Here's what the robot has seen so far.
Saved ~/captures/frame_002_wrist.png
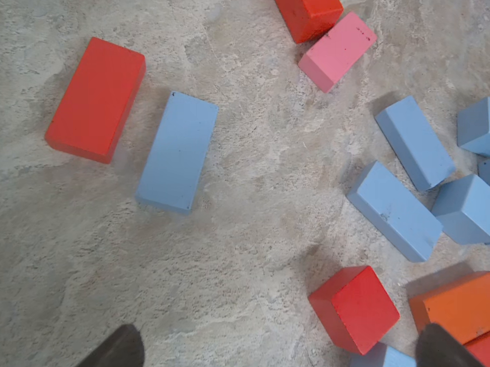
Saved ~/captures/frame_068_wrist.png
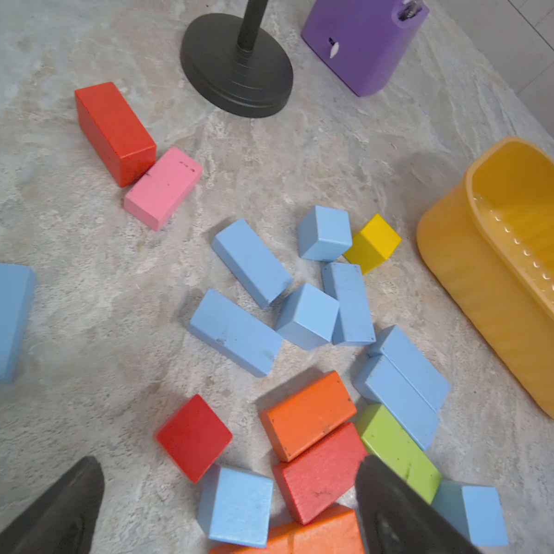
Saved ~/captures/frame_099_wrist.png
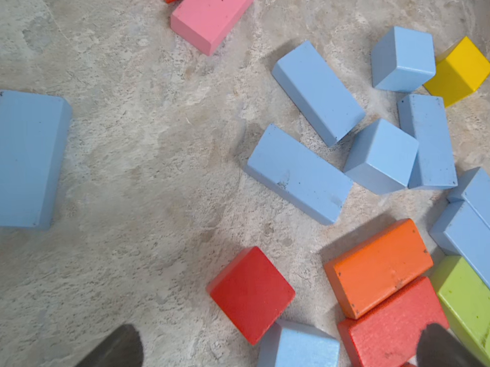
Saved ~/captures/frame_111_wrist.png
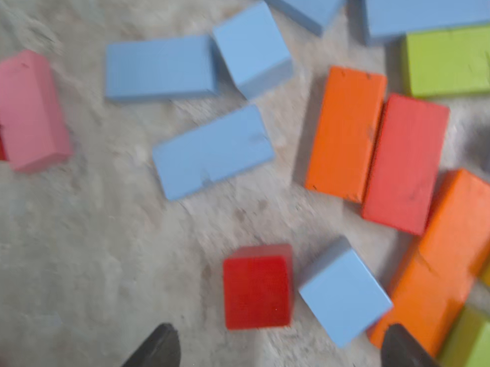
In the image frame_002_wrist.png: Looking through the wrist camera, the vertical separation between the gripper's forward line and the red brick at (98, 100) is 0.030 metres up.
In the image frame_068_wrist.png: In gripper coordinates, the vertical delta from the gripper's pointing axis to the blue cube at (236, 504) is 0.069 metres down.
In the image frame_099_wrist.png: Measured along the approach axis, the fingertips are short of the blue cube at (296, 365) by 0.028 metres.
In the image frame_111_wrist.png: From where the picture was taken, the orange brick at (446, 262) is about 0.152 metres away.
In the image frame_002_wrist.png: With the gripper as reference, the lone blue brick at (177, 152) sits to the left.
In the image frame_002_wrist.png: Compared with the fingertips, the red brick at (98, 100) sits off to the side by 0.094 metres left.
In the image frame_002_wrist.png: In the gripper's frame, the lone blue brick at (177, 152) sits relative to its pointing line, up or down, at 0.005 metres up.
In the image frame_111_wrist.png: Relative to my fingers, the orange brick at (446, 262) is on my right.
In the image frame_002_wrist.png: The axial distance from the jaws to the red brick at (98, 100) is 0.099 metres.
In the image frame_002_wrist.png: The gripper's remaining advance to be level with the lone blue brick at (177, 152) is 0.092 metres.
